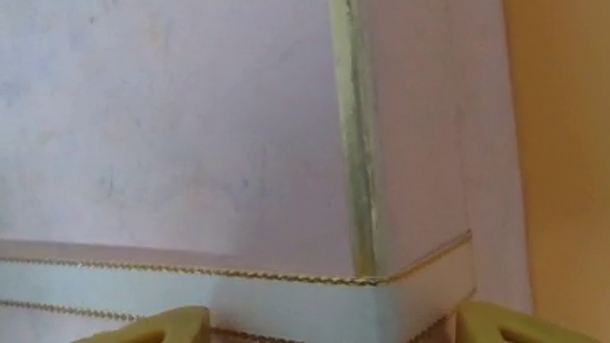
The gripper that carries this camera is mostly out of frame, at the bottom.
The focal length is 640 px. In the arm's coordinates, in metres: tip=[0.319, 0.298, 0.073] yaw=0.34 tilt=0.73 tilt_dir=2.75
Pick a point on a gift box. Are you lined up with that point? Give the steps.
Gift box: pixel (168, 10)
Where the gripper would land if lowered vertically: (334, 335)
Gap right in the picture ~ -0.020 m
Gap up in the picture ~ 0.048 m
Picture right, in the arm's axes = (cos(yaw), sin(yaw)) = (cos(0.34), sin(0.34)) = (0.943, 0.333)
Picture up, in the arm's axes = (-sin(yaw), cos(yaw)) = (-0.333, 0.943)
Move = gap right * picture right + gap up * picture up = -0.020 * (0.943, 0.333) + 0.048 * (-0.333, 0.943) = (-0.035, 0.039) m
New position = tip + move = (0.319, 0.298) + (-0.035, 0.039) = (0.284, 0.337) m
Distance to move = sqrt((-0.035)**2 + 0.039**2) = 0.052 m
Lined up (within 0.02 m)? 0.052 >= 0.02, so no
